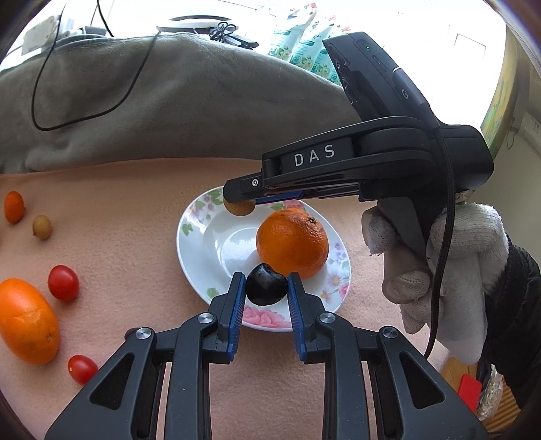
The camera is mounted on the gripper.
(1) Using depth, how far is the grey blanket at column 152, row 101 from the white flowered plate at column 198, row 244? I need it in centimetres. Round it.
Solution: 18 cm.
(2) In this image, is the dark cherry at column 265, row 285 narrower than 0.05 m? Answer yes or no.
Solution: Yes.
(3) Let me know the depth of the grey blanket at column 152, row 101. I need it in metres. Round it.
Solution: 0.19 m.
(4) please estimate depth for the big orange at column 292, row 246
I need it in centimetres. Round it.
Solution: 18 cm.
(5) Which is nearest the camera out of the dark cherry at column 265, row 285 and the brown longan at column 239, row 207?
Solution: The dark cherry.
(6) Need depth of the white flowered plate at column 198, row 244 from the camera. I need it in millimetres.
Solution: 183 mm.
